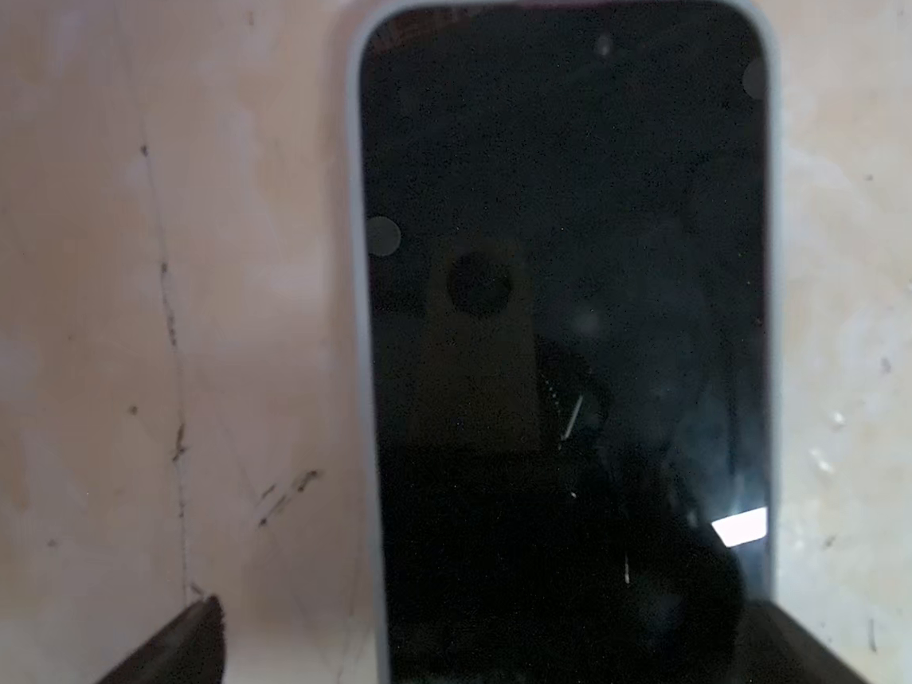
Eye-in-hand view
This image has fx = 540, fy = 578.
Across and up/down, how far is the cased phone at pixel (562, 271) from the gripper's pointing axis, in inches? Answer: right 0.7 in, then up 2.0 in
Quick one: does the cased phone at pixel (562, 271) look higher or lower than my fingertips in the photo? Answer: higher
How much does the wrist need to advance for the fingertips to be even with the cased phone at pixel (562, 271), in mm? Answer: 35 mm
